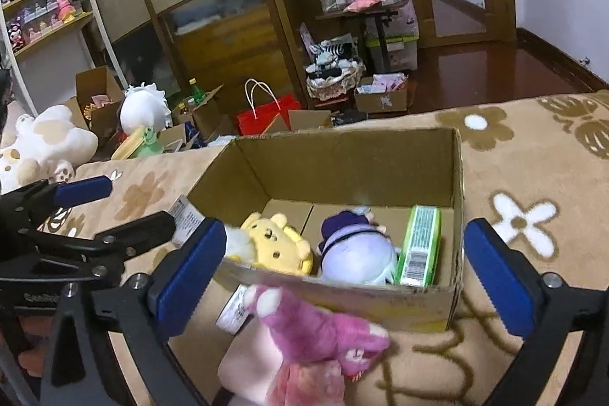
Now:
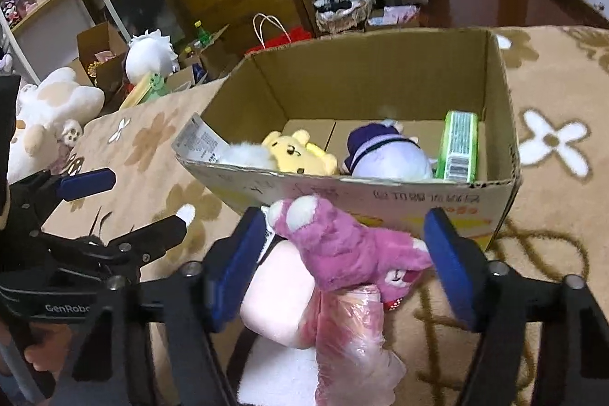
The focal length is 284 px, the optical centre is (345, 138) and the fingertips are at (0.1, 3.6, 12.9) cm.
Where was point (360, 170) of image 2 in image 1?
[328, 260]
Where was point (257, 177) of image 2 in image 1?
[234, 267]
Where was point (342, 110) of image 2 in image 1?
[320, 194]
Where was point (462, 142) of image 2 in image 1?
[423, 237]
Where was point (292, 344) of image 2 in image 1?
[263, 404]
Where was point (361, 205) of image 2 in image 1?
[324, 296]
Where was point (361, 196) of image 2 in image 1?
[322, 291]
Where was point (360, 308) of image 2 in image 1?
[322, 380]
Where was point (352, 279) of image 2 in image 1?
[314, 356]
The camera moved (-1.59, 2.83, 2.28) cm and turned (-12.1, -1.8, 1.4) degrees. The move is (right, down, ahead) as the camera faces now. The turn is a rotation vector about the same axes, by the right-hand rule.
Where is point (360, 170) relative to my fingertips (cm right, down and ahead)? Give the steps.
Same point in image 1: (328, 260)
Lens distortion: too large to triangulate
Depth by eye ≈ 22.1 cm
Right of the camera = (x - centre x) · depth / focal length = (360 - 345) · 22.1 / 284 = 1.2 cm
Down from the camera = (y - centre y) · depth / focal length = (170 - 138) · 22.1 / 284 = 2.5 cm
Offset = (right, down, depth) - fingertips = (1.2, 2.5, 22.1) - (0.1, 3.6, 12.9) = (1.1, -1.1, 9.2) cm
Between the fingers? no
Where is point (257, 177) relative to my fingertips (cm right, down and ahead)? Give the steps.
Same point in image 1: (234, 267)
Lens distortion: too large to triangulate
Depth by eye ≈ 17.0 cm
Right of the camera ≈ -5.5 cm
Down from the camera ≈ 2.4 cm
Offset = (right, down, depth) - fingertips = (-5.5, 2.4, 17.0) - (0.1, 3.6, 12.9) = (-5.6, -1.2, 4.1) cm
Between the fingers? no
